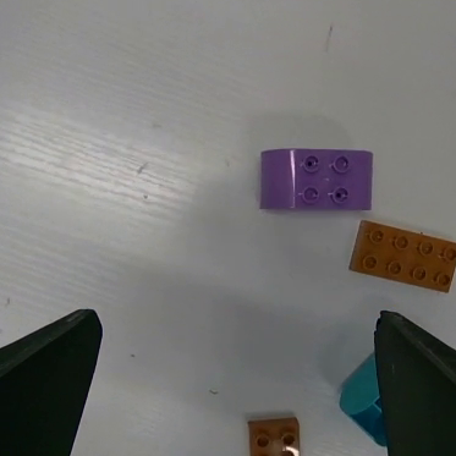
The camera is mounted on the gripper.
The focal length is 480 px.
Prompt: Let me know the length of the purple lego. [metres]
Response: Roughly 0.059 m.

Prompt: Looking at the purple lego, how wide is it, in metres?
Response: Roughly 0.031 m.

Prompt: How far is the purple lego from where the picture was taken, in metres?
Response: Roughly 0.253 m.

